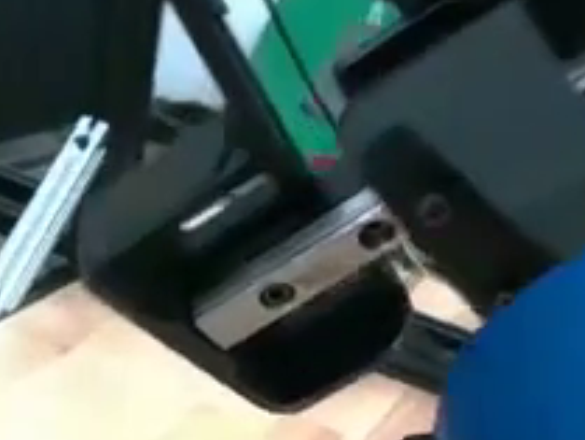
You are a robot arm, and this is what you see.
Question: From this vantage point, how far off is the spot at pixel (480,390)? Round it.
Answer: Close to 9 centimeters.

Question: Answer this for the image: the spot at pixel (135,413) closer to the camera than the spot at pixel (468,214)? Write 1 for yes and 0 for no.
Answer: 0

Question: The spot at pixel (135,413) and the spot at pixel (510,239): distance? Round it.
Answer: About 44 centimeters.

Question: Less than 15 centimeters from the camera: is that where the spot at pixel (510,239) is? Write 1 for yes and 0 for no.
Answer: 1

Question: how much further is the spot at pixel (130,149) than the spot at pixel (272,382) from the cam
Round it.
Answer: 48 centimeters farther.

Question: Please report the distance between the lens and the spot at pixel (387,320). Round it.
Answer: That's 16 centimeters.

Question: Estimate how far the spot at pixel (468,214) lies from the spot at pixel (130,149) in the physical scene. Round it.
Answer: Roughly 55 centimeters in a straight line.

